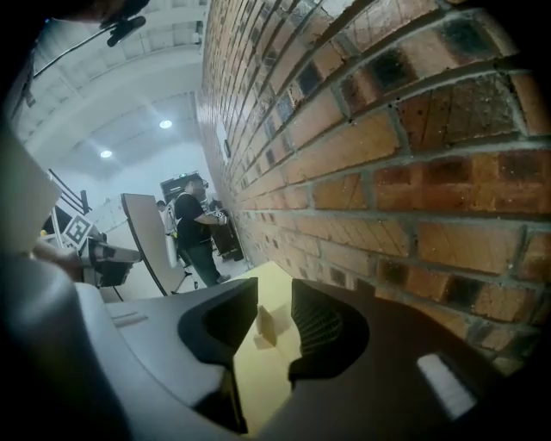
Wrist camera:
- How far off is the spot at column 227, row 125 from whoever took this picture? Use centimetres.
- 56.3cm
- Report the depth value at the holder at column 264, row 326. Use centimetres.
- 30.4cm
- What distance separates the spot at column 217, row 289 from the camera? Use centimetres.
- 7.2cm
